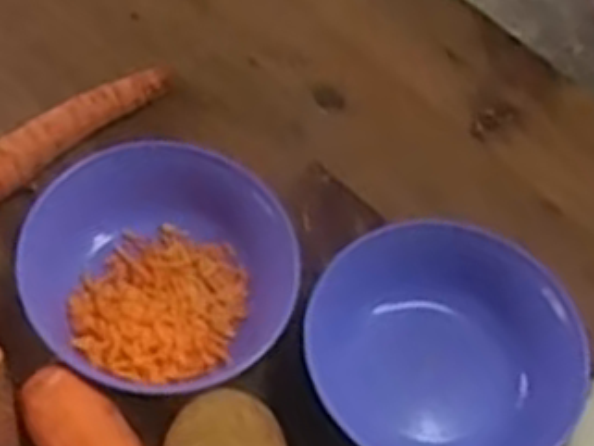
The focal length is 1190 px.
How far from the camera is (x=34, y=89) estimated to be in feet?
2.498

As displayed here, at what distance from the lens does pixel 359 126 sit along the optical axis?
780 millimetres

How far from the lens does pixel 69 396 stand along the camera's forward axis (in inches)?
23.46

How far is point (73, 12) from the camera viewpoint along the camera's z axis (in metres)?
0.795

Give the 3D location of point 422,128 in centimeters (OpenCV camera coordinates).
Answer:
(8.2, -6.2, 78.6)

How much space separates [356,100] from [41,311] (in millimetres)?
260

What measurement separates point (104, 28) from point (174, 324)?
0.796ft

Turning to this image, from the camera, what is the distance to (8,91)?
0.758m

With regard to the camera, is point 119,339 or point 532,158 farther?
point 532,158

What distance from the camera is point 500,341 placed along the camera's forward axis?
2.134ft

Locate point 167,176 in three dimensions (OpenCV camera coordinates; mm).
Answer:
(-73, -26, 662)

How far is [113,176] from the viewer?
66.6cm

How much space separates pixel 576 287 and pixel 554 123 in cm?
12.4

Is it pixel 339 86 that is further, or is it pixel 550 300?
pixel 339 86

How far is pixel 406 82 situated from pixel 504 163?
3.35 inches

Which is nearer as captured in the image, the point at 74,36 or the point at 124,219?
the point at 124,219

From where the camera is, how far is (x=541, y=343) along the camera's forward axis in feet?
2.115

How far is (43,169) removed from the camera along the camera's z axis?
703 millimetres

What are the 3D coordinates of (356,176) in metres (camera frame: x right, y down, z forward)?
(0.038, -0.030, 0.765)

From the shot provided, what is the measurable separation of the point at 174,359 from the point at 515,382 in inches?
7.25

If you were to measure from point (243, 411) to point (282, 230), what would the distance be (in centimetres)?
10.8
